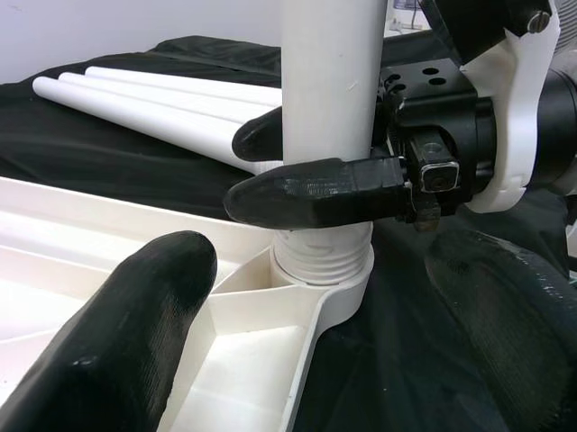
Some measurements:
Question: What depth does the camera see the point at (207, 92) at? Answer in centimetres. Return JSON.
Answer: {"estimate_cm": 36.1}

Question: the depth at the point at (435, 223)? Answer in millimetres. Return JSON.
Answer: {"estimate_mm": 139}

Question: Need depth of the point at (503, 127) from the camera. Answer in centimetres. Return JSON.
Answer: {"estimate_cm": 12.5}

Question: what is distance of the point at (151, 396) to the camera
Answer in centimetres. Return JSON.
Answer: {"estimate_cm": 6.4}

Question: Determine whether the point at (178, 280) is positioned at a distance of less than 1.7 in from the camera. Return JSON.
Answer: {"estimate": false}

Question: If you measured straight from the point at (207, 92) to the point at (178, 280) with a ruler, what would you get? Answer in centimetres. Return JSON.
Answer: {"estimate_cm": 32.1}

